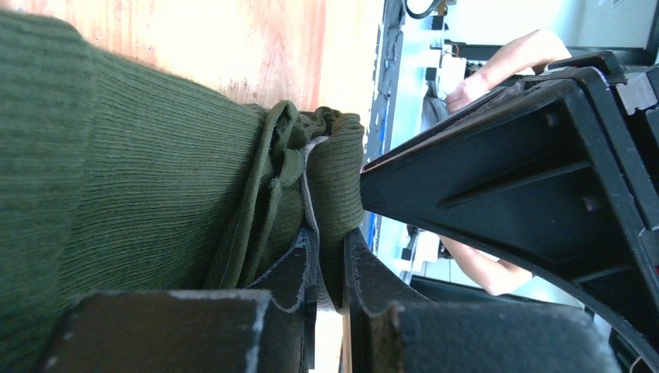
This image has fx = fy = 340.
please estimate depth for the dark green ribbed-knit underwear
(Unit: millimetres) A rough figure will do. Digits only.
73
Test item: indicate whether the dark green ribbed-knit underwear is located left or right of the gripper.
left
